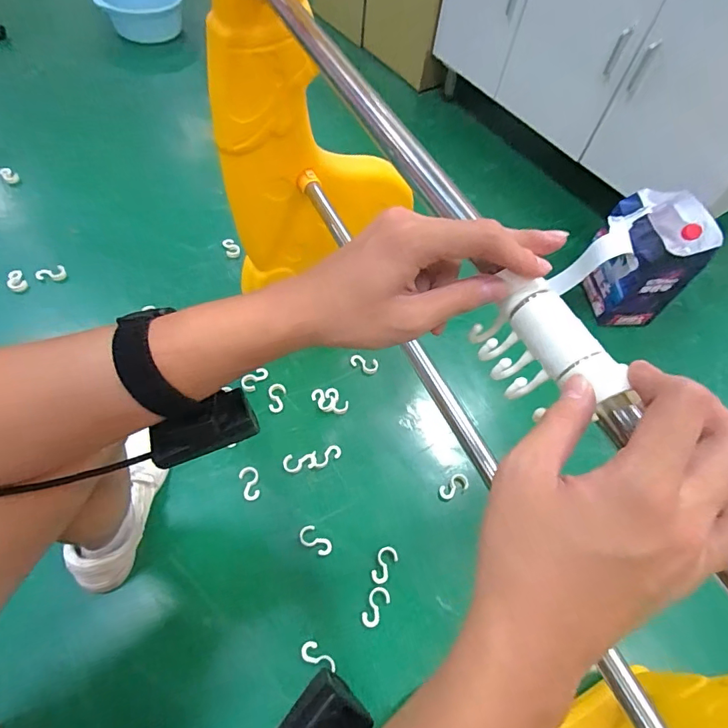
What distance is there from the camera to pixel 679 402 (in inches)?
7.11

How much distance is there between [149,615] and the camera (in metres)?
0.739

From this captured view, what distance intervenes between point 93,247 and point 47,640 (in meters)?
0.981

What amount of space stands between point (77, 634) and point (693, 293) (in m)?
1.580

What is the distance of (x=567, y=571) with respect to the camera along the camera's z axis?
0.585 ft

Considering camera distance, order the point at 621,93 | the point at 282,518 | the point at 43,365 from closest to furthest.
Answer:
the point at 43,365 < the point at 282,518 < the point at 621,93

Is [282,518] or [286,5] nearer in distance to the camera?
[286,5]

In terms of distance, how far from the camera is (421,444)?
2.988 ft

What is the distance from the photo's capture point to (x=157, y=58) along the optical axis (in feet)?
5.543

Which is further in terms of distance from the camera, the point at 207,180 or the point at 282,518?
the point at 207,180

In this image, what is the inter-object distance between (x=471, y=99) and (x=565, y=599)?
1.746 metres

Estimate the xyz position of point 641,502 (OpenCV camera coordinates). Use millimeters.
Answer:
(103, 51, 173)

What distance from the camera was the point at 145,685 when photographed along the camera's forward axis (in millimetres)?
699

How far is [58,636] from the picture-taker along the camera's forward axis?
0.705 meters

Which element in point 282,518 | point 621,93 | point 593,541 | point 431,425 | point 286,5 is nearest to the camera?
point 593,541

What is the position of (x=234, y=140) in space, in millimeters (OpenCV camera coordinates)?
(-178, -307, 642)

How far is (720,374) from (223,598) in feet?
3.929

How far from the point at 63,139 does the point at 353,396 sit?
1.231 metres

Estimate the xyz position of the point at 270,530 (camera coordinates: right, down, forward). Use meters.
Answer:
(-0.163, 0.289, 0.813)

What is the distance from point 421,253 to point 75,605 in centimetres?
79.8

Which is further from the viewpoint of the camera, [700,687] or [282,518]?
[282,518]

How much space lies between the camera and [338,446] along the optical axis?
895 millimetres

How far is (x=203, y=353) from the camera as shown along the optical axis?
0.272 meters
